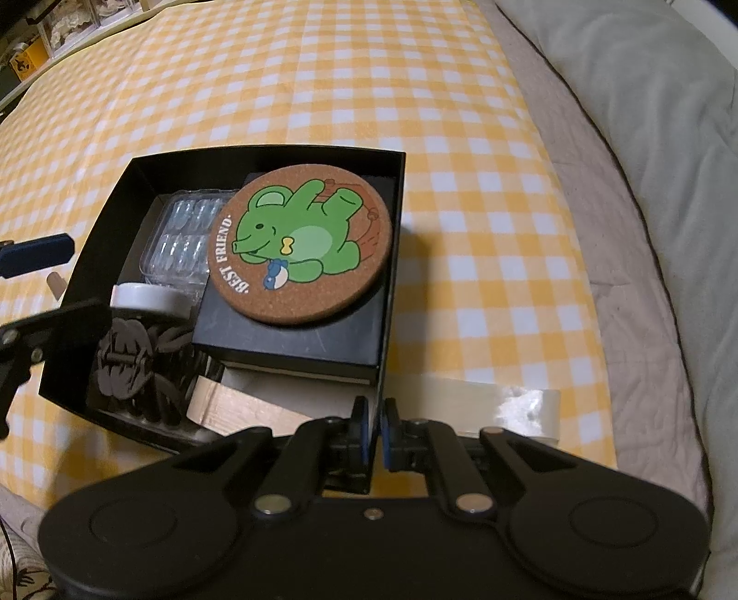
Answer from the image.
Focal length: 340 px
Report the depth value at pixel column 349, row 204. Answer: Depth: 0.175 m.
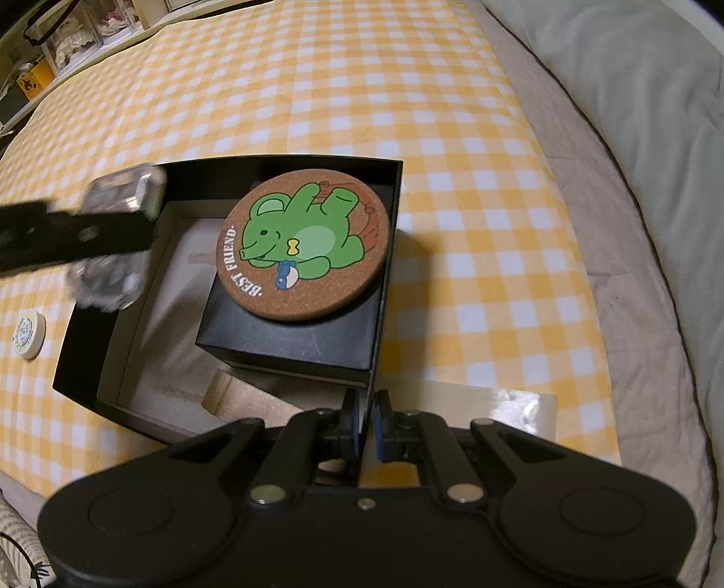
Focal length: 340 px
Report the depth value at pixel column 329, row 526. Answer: Depth: 0.048 m.
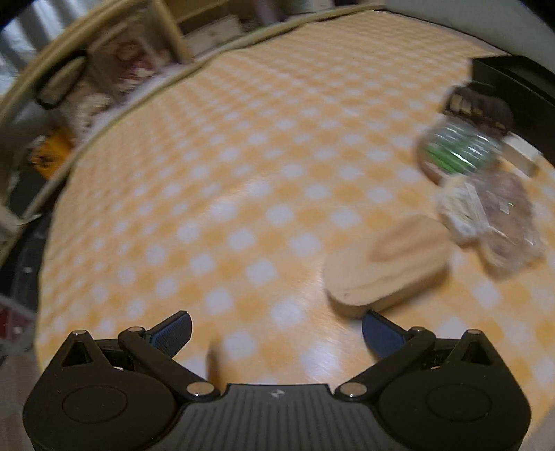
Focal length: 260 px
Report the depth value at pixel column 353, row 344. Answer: Depth: 0.155 m.
